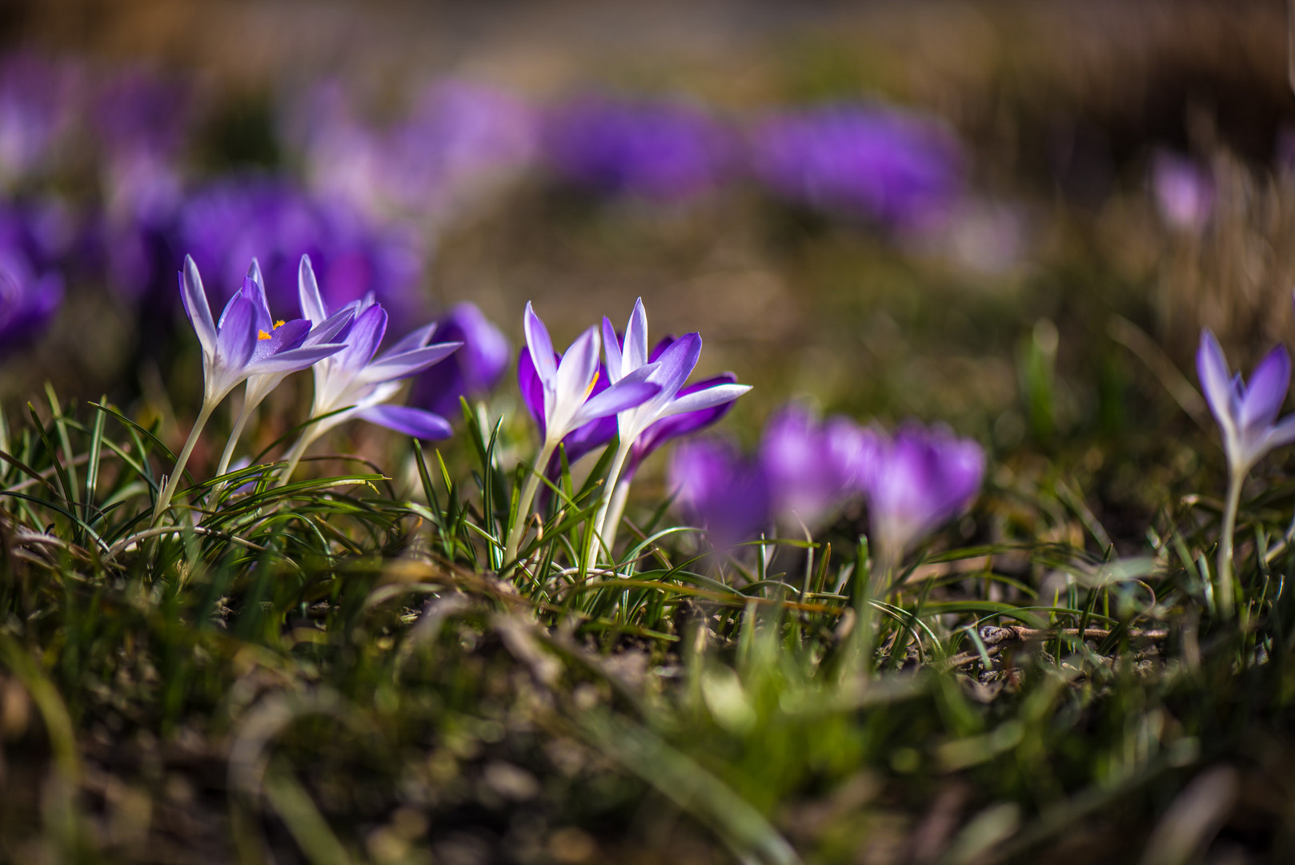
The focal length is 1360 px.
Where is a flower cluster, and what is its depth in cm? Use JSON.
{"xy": [830, 480], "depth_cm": 37.7}
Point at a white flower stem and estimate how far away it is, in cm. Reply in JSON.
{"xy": [1227, 545], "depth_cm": 32.6}
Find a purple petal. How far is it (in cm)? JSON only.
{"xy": [680, 422], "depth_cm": 34.4}
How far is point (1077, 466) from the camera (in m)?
0.48
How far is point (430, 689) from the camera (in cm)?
29.5
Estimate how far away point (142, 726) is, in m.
0.29
